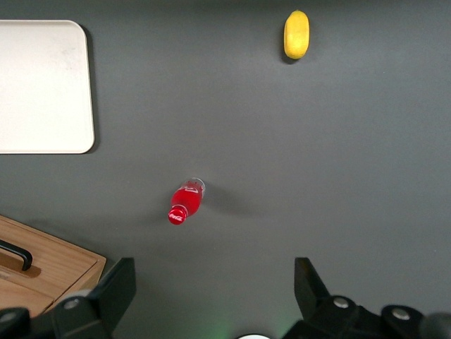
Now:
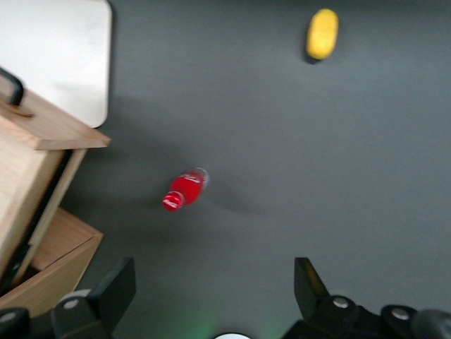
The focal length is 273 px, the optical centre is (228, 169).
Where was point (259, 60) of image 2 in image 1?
[239, 66]
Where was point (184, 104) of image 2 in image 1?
[172, 118]
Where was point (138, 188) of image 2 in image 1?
[136, 206]
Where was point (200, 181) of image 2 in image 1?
[199, 191]
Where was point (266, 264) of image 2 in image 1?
[272, 261]
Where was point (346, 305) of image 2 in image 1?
on the gripper
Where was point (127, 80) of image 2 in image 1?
[111, 101]
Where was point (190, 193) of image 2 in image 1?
[192, 204]
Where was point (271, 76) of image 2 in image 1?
[253, 80]
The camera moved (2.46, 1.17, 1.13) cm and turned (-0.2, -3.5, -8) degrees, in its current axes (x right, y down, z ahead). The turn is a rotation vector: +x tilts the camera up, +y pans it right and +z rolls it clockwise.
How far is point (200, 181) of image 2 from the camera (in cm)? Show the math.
Same point in image 1: (199, 191)
Lens distortion: small
Corrected for the turn = (199, 191) rotated by (0.2, 3.5, 8) degrees = (213, 187)
Parallax in x = 213 - 200 = 13 px
Pixels from centre = 213 - 228 = -15 px
Depth = (focal length * move right - pixels from centre * move ahead) / parallax = (273 * 2.46 - (-15) * 1.13) / 13 = (671.58 - (-16.95)) / 13 = 688.53 / 13 = 53.0 cm
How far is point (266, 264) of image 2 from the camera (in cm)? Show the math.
Same point in image 1: (272, 261)
Lens distortion: small
Corrected for the turn = (272, 261) rotated by (0.2, 3.5, 8) degrees = (276, 267)
Parallax in x = 276 - 266 = 10 px
Pixels from centre = 276 - 228 = 48 px
Depth = (focal length * move right - pixels from centre * move ahead) / parallax = (273 * 2.46 - 48 * 1.13) / 10 = (671.58 - 54.24) / 10 = 617.34 / 10 = 61.7 cm
